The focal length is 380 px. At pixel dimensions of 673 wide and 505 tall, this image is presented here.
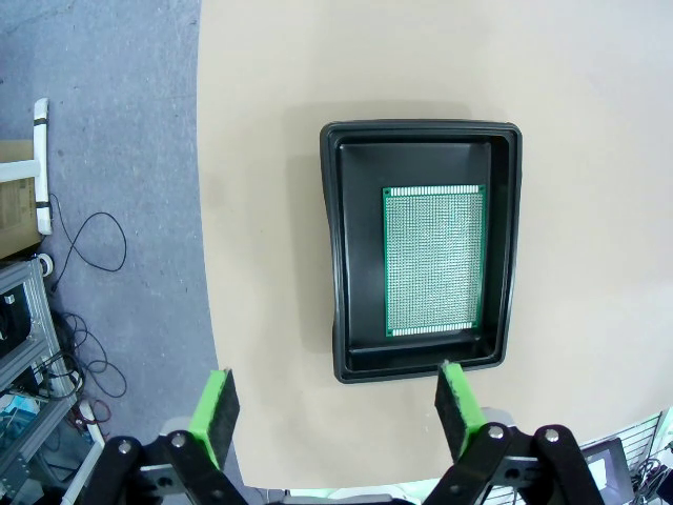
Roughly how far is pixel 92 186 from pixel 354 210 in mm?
1169

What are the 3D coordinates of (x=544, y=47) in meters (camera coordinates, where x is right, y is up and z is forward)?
(0.169, 0.171, 0.245)

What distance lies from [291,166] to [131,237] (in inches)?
42.55

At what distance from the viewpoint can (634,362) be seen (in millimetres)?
343

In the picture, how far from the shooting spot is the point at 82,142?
1025 mm

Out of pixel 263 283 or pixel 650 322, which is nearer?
pixel 263 283

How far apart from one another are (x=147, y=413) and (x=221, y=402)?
1.545 metres

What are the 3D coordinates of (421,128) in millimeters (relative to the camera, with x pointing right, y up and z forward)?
(54, 82, 229)

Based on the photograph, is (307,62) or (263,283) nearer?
(307,62)

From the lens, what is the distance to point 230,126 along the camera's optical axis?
0.825 ft

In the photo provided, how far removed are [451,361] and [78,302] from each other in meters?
1.387

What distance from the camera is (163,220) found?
1122mm

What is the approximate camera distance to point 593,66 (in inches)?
9.82

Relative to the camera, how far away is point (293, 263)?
0.925 feet

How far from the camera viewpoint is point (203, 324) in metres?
1.229

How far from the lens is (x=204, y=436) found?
93mm

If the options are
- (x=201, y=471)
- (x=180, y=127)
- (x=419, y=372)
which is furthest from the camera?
(x=180, y=127)

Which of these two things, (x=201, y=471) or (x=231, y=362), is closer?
(x=201, y=471)

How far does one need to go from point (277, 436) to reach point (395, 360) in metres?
0.139

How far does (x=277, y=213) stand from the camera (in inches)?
10.67

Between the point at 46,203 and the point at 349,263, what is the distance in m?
1.285

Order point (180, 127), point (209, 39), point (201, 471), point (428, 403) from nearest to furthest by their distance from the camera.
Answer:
point (201, 471)
point (209, 39)
point (428, 403)
point (180, 127)

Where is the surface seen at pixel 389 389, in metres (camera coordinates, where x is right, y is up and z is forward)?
(0.046, -0.117, 0.320)
